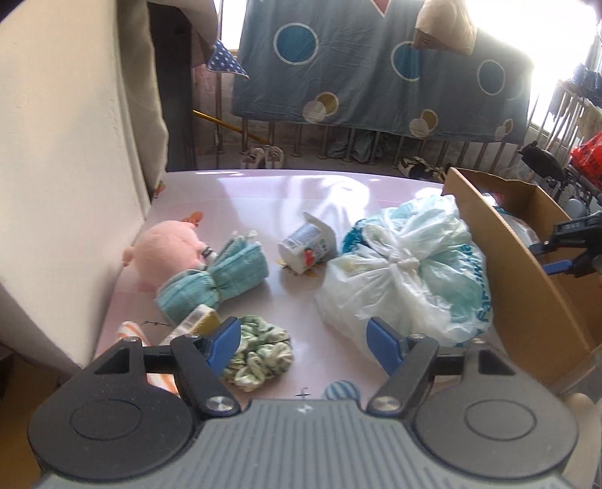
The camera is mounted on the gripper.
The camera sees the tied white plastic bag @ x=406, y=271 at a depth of 29.3 centimeters.
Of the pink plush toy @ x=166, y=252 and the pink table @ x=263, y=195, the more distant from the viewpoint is the pink table.
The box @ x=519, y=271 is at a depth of 28.4 centimeters.
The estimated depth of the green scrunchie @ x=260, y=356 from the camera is 26.3 centimeters.
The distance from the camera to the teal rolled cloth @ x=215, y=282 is 30.4 centimeters.
